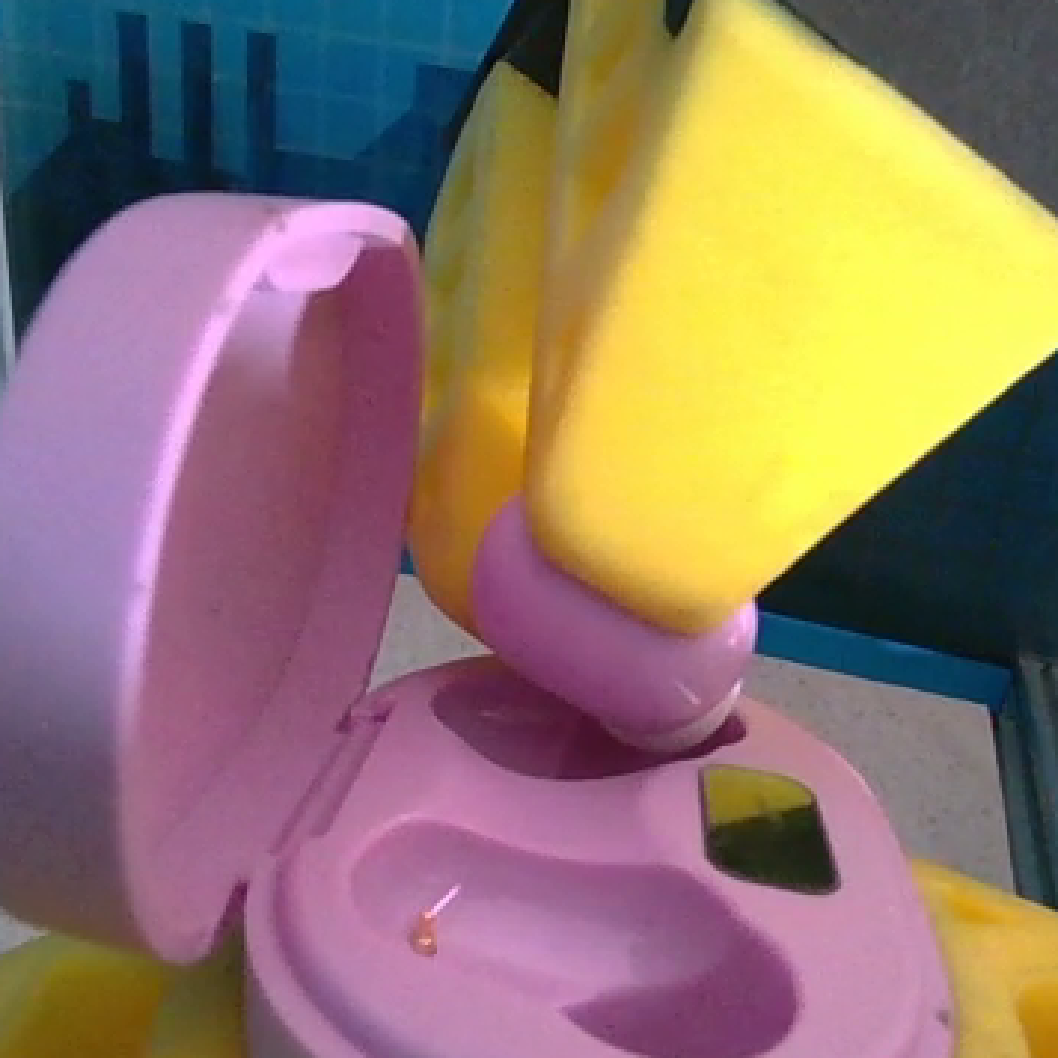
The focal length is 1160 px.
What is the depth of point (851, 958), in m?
0.061
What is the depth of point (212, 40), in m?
0.691
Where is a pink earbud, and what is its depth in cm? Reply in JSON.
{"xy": [616, 646], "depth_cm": 7.8}
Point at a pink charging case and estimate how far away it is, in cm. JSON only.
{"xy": [610, 1008], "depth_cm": 6.4}
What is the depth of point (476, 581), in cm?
8.2
